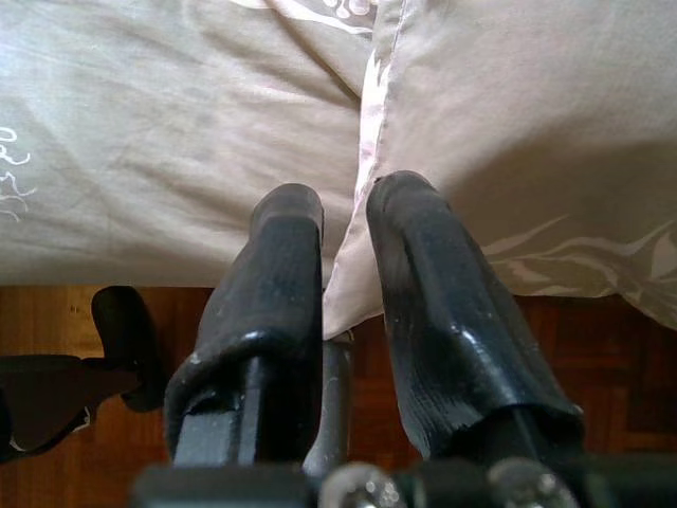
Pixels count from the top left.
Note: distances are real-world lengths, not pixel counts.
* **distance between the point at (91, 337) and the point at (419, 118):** 71.2 centimetres.
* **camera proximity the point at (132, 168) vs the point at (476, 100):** The point at (476, 100).
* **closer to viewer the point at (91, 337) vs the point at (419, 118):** The point at (419, 118).
